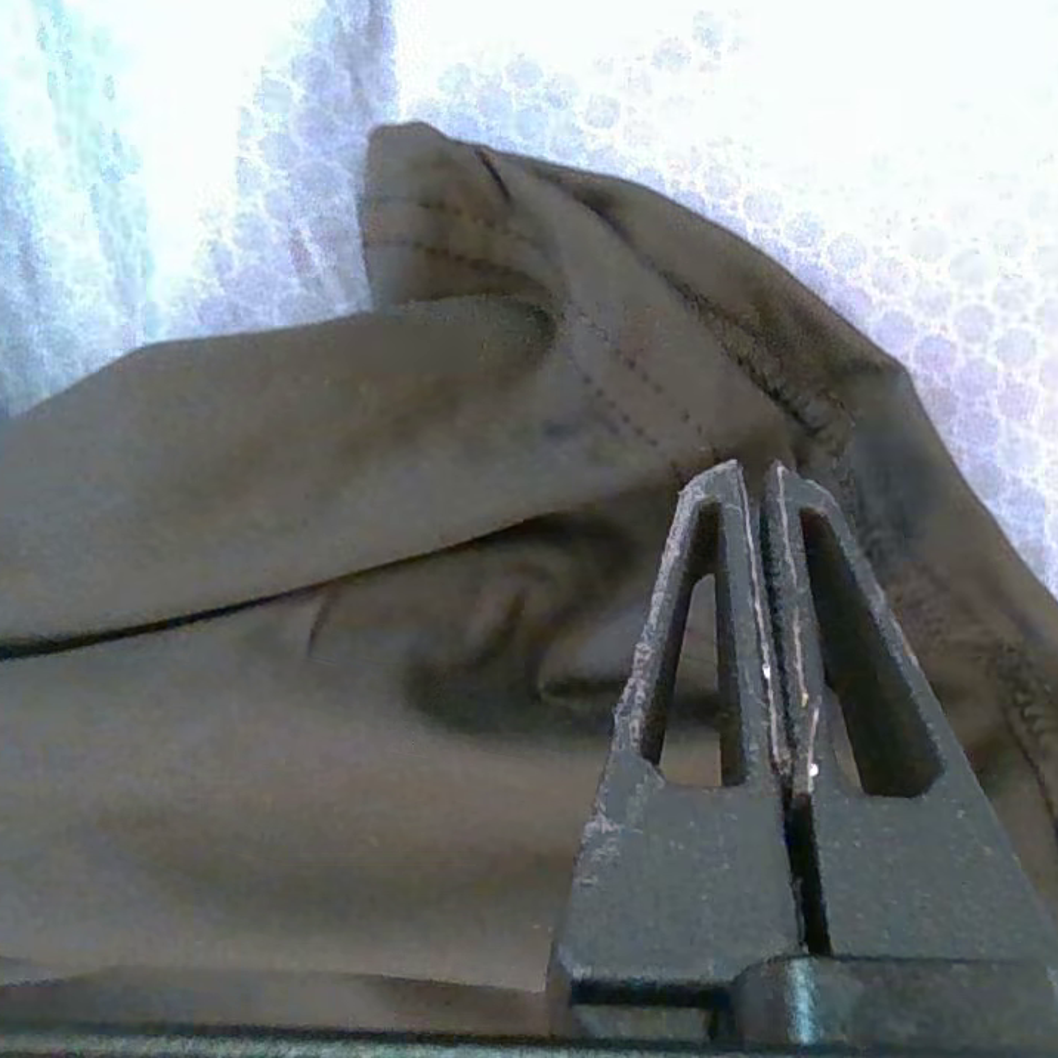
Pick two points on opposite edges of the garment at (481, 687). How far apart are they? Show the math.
True size ≈ 13.9 cm
Endpoints: (475, 985), (493, 152)
Size in pixels = √((493 − 475)² + (985 − 152)²) = 833 px
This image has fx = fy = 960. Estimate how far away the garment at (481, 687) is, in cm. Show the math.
Distance = focal length × true size / size in pixels = 960 × 13.9 / 833 = 16.0 cm
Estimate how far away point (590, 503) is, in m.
0.158
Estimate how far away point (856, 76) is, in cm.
17.1
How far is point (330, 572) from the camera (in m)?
0.159
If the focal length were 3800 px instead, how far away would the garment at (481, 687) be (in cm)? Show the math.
Distance = focal length × true size / size in pixels = 3800 × 13.9 / 833 = 63.4 cm
